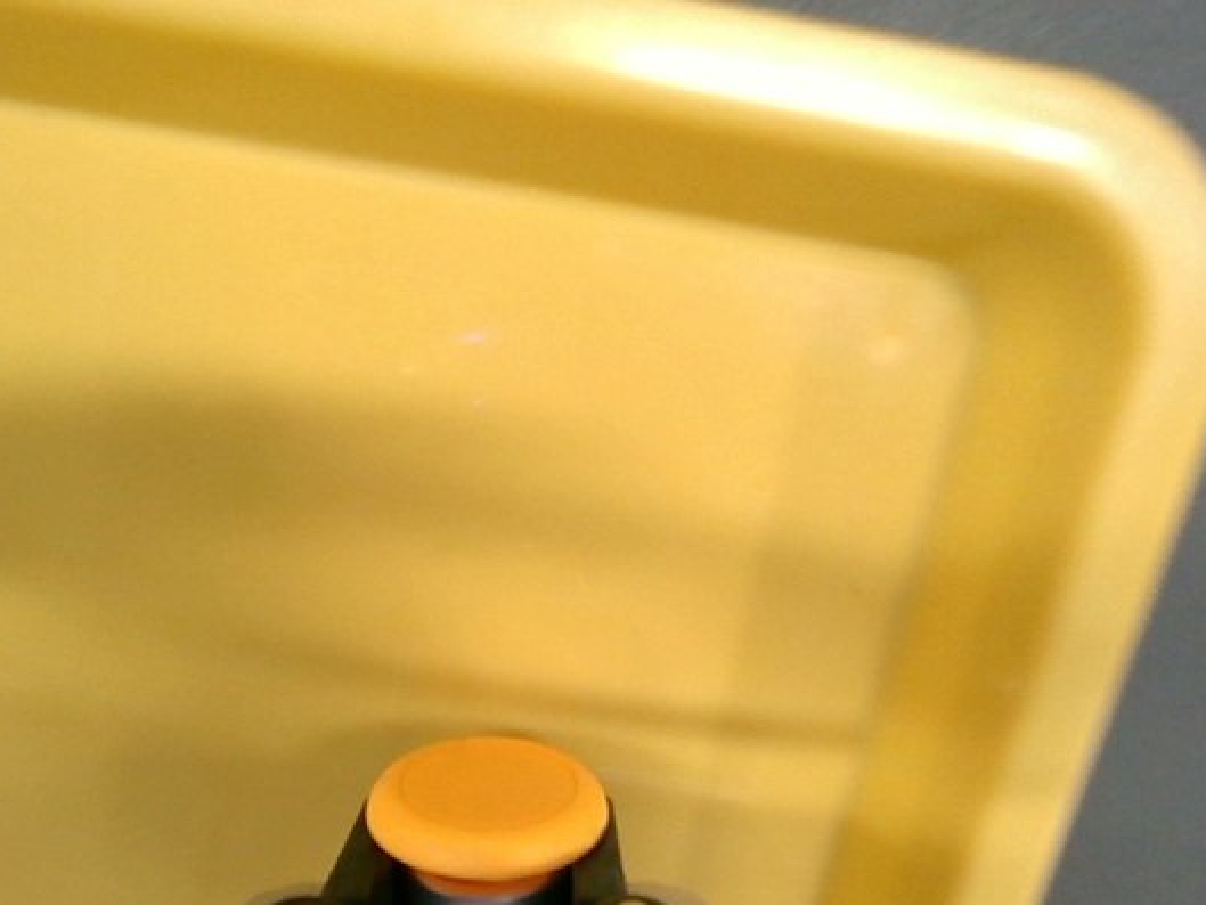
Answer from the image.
So how far away from us is the orange-yellow-capped button in this picture? [meters]
0.135 m

Determine whether the orange-yellow-capped button is wider than 0.02 m.
yes

